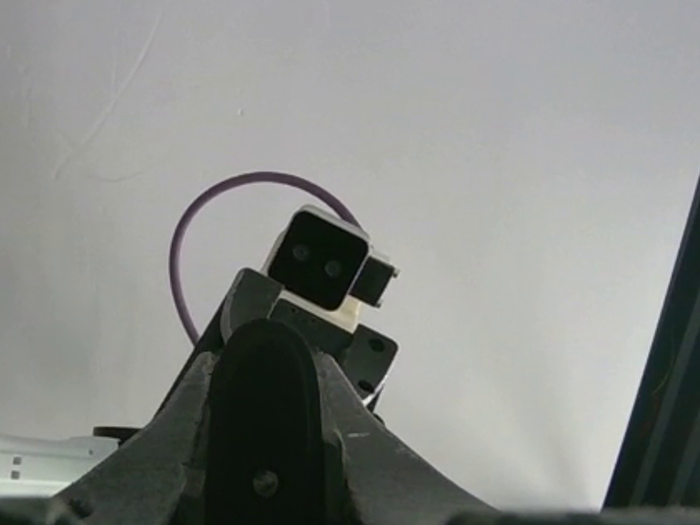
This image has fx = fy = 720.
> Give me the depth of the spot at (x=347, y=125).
Roughly 0.77 metres from the viewpoint.
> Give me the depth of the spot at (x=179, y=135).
Roughly 0.73 metres from the viewpoint.
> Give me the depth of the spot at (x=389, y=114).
Roughly 0.78 metres from the viewpoint.
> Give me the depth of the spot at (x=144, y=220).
Roughly 0.75 metres from the viewpoint.
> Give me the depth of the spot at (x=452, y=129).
Roughly 0.80 metres from the viewpoint.
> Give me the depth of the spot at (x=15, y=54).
Roughly 0.67 metres from the viewpoint.
